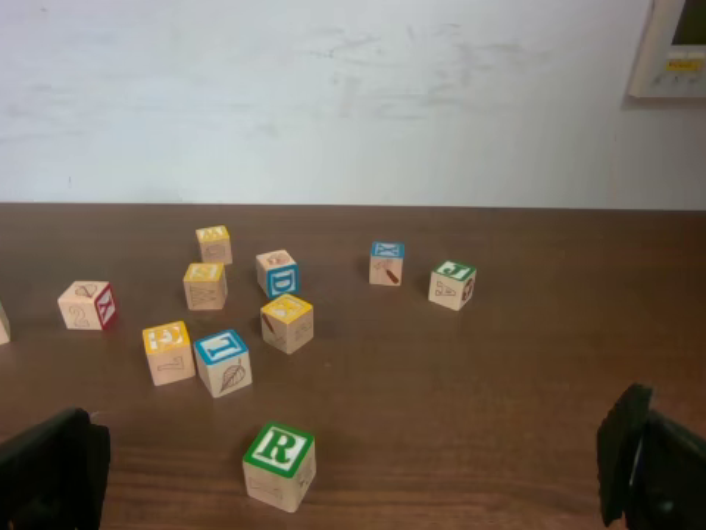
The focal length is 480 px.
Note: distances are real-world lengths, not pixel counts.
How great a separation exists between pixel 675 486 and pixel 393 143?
0.541 meters

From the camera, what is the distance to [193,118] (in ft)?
1.846

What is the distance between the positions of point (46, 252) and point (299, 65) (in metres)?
0.348

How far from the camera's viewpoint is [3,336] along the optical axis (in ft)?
1.202

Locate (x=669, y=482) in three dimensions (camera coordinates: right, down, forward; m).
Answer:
(0.050, 0.034, 0.077)

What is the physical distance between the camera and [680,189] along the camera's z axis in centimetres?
62.9

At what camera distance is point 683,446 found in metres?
0.076

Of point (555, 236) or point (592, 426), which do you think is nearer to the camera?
point (592, 426)

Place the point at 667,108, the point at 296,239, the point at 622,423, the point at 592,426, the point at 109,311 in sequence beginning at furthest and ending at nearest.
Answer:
the point at 667,108 > the point at 296,239 > the point at 109,311 > the point at 592,426 > the point at 622,423

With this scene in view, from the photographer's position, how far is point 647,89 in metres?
0.560

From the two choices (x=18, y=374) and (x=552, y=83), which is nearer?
(x=18, y=374)

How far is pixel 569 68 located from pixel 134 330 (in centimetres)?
53.7

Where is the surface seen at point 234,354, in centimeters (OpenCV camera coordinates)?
(-8.1, 6.1, 32.3)

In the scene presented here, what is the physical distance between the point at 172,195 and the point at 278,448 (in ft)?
1.459

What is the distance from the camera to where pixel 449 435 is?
308 millimetres

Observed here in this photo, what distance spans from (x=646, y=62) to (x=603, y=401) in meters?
0.413

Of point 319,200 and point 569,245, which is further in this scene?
point 319,200

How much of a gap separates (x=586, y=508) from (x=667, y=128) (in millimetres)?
506

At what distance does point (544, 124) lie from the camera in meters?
0.581

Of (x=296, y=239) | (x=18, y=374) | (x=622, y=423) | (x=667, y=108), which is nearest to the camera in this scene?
(x=622, y=423)

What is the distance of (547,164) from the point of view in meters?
0.605

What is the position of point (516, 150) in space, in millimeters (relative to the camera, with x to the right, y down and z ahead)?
(200, -140, 595)

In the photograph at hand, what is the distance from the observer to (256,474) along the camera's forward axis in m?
0.252
